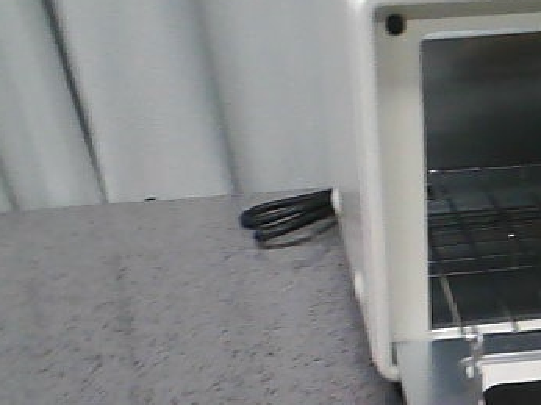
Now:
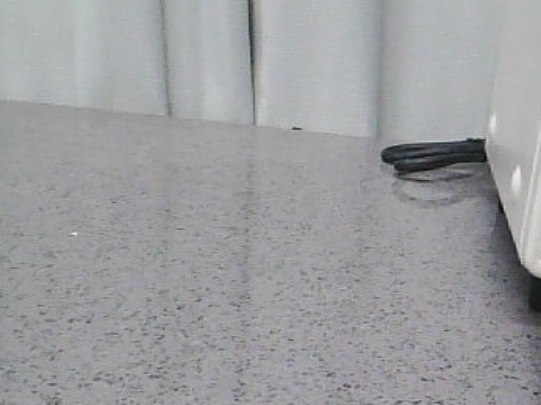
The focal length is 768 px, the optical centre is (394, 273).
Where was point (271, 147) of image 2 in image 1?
[126, 231]
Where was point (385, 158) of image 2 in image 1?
[245, 224]
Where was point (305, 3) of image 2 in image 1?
[132, 77]
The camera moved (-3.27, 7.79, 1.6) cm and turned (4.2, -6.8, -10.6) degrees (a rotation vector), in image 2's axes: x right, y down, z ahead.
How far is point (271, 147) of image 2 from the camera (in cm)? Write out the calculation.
In image 1: (126, 231)
Lens distortion: small
Corrected for the turn = (126, 231) rotated by (-4.2, 6.8, 10.6) degrees = (232, 249)
Disparity in y = 249 - 147 = 102 px
Pixels from centre = 249 - 273 = -24 px
Depth = (focal length × move down - pixels from centre × move ahead) / disparity = (768 × 7.79 - (-24) × 1.6) / 102 = (5982.72 - (-38.4)) / 102 = 6021.12 / 102 = 59.0 cm
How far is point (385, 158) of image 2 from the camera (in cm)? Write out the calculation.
In image 1: (245, 224)
Lens distortion: small
Corrected for the turn = (245, 224) rotated by (-4.2, 6.8, 10.6) degrees = (344, 263)
Disparity in y = 263 - 158 = 105 px
Pixels from centre = 263 - 273 = -10 px
Depth = (focal length × move down - pixels from centre × move ahead) / disparity = (768 × 7.79 - (-10) × 1.6) / 105 = (5982.72 - (-16)) / 105 = 5998.72 / 105 = 57.1 cm
